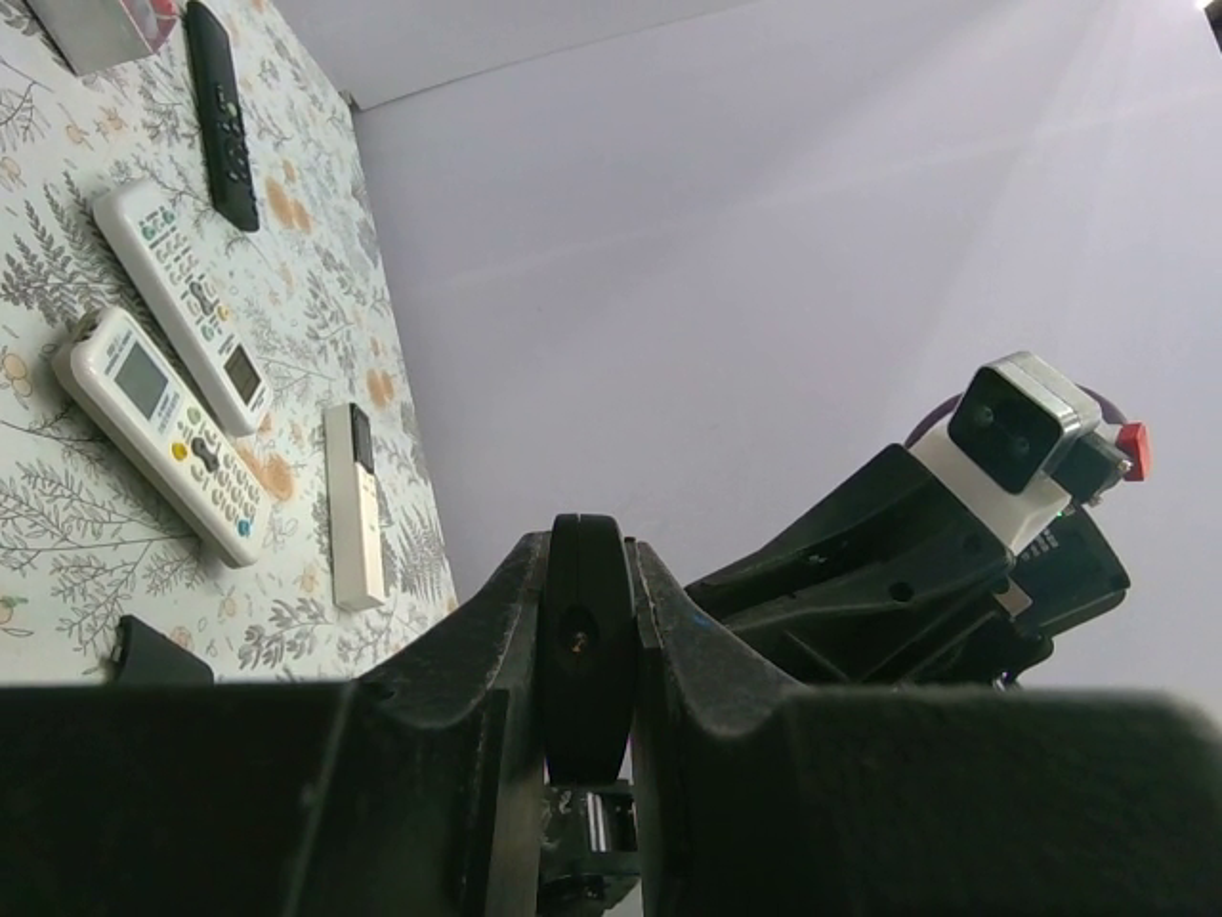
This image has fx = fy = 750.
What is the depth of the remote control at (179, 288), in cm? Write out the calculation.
Actual span ≈ 12.9 cm
Opposite edges: (119, 190), (261, 421)
Span in the image = sqrt((261 - 119)^2 + (421 - 190)^2) = 271 px
Depth = focal length * actual span / span in the image = 750 * 12.9 / 271 = 35.7 cm
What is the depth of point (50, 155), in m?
0.327
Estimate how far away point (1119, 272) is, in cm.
80.3
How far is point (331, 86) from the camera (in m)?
0.793
